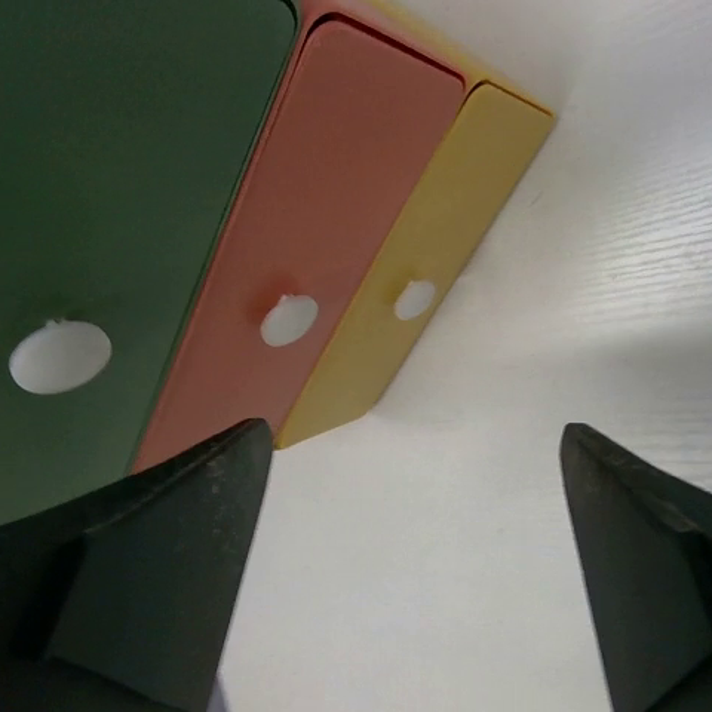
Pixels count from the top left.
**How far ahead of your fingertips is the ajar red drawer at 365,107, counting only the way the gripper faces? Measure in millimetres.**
Approx. 71 millimetres.

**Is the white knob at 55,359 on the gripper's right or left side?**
Left.

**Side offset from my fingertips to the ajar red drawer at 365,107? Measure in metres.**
Left by 0.014 metres.

